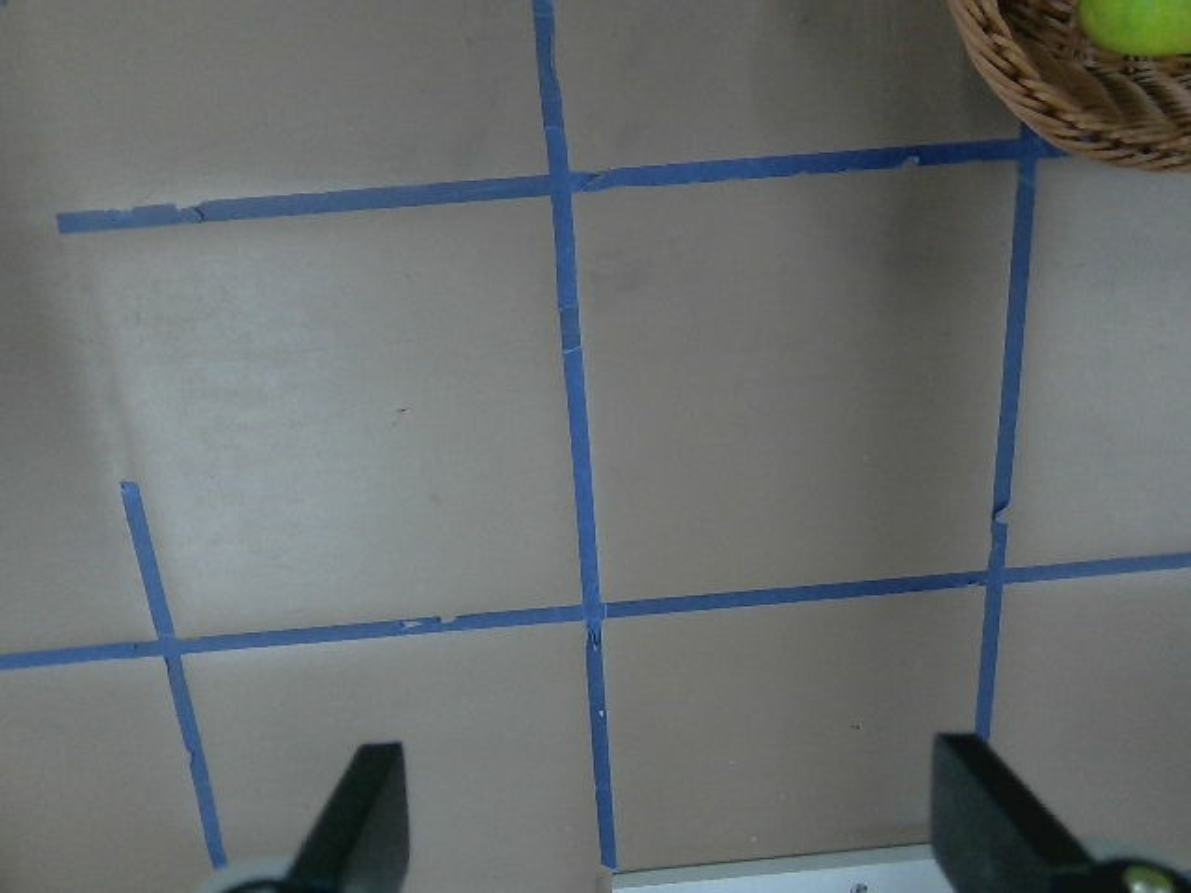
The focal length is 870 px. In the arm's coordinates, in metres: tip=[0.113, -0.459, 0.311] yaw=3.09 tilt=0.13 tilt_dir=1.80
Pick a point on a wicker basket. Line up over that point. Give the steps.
Wicker basket: pixel (1106, 106)
Going straight down, the gripper lands at: (600, 417)
Offset right in the image ~ 0.225 m
Offset up in the image ~ 0.147 m
Image right, in the arm's axes = (cos(yaw), sin(yaw)) = (cos(3.09), sin(3.09)) = (-0.999, 0.052)
Image up, in the arm's axes = (-sin(yaw), cos(yaw)) = (-0.052, -0.999)
Move = offset right * image right + offset up * image up = 0.225 * (-0.999, 0.052) + 0.147 * (-0.052, -0.999) = (-0.232, -0.135) m
Goal = tip + move = (0.113, -0.459) + (-0.232, -0.135) = (-0.119, -0.594) m
Distance to move = sqrt((-0.232)**2 + (-0.135)**2) = 0.268 m
Lined up before the move (within 0.02 m)? 0.268 >= 0.02, so no
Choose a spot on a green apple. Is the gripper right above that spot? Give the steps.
Green apple: pixel (1143, 32)
Going straight down, the gripper lands at: (600, 417)
Offset right in the image ~ 0.225 m
Offset up in the image ~ 0.173 m
Image right, in the arm's axes = (cos(yaw), sin(yaw)) = (cos(3.09), sin(3.09)) = (-0.999, 0.052)
Image up, in the arm's axes = (-sin(yaw), cos(yaw)) = (-0.052, -0.999)
Move = offset right * image right + offset up * image up = 0.225 * (-0.999, 0.052) + 0.173 * (-0.052, -0.999) = (-0.234, -0.161) m
Goal = tip + move = (0.113, -0.459) + (-0.234, -0.161) = (-0.121, -0.620) m
Distance to move = sqrt((-0.234)**2 + (-0.161)**2) = 0.284 m
Lined up (within 0.02 m)? 0.284 >= 0.02, so no
